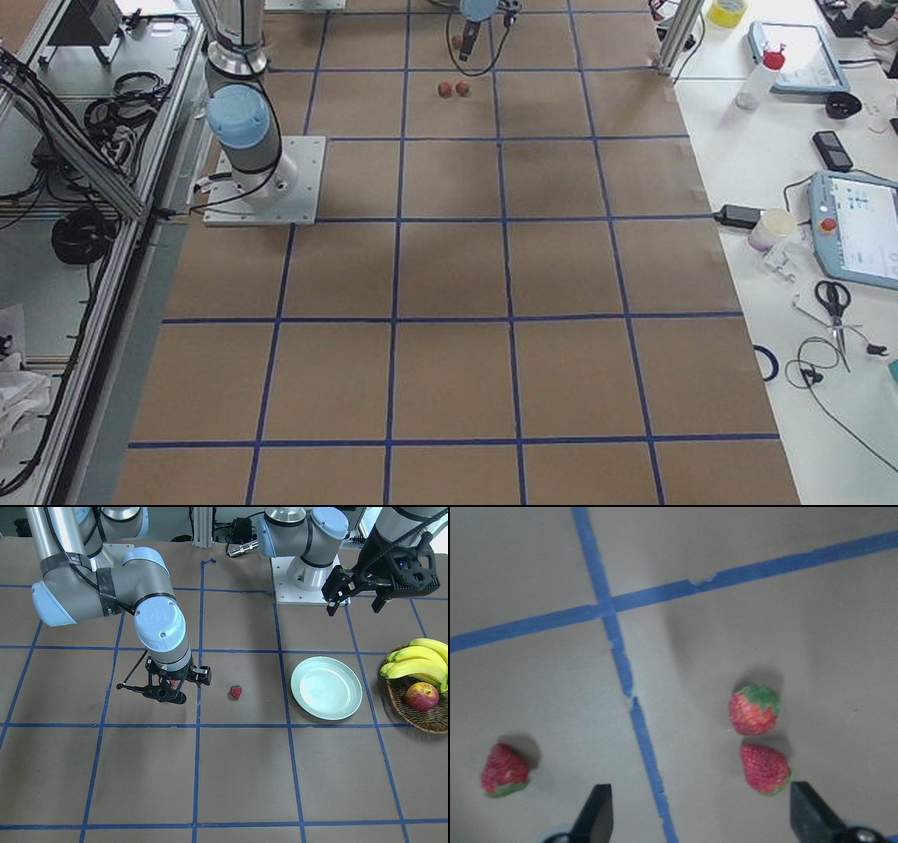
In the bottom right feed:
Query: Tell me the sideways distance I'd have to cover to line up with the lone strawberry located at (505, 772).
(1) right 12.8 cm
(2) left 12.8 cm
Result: (2) left 12.8 cm
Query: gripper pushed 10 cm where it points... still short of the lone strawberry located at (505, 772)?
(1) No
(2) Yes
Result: (1) No
